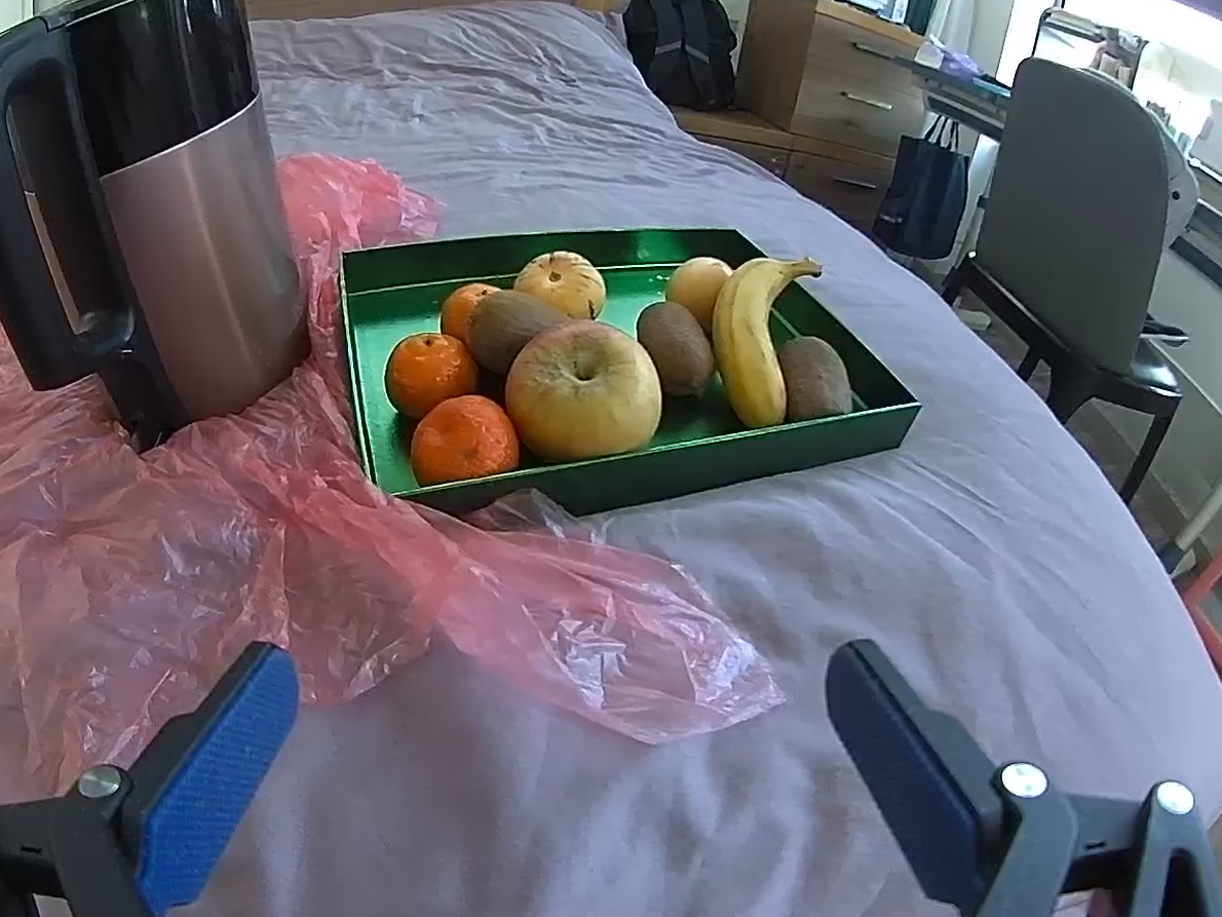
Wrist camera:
the banana near (742, 344) range from camera ... 32.3 cm
the green tray near (394, 289) range from camera ... 39.5 cm
the large apple near (582, 390) range from camera ... 25.4 cm
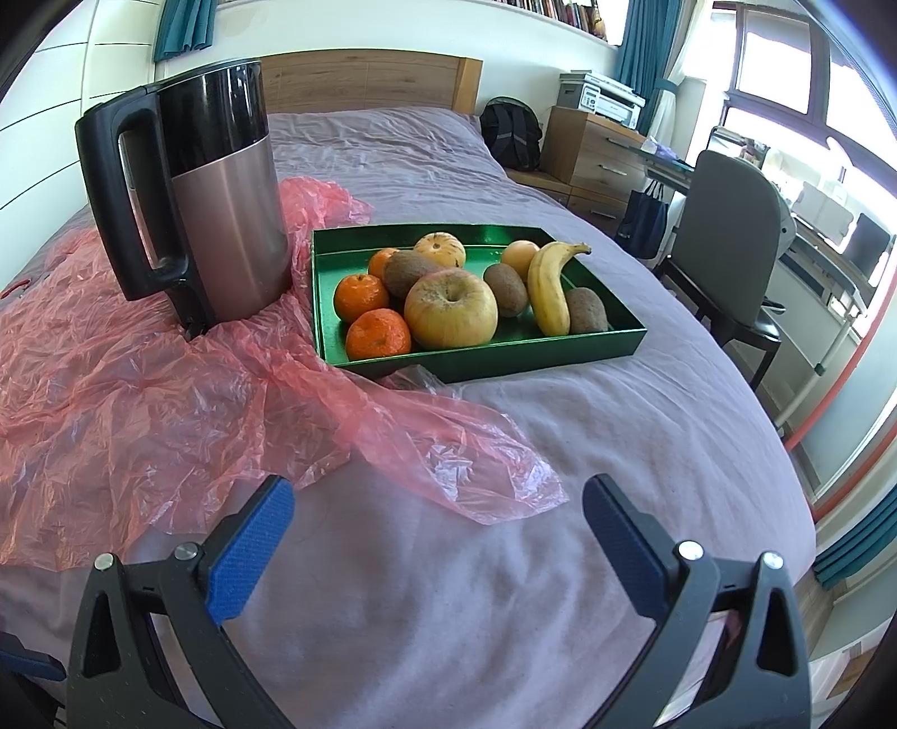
the green tray near (341, 252) range from camera ... 36.2 cm
the large apple near (449, 307) range from camera ... 22.6 cm
the pink plastic sheet near (194, 429) range from camera ... 16.9 cm
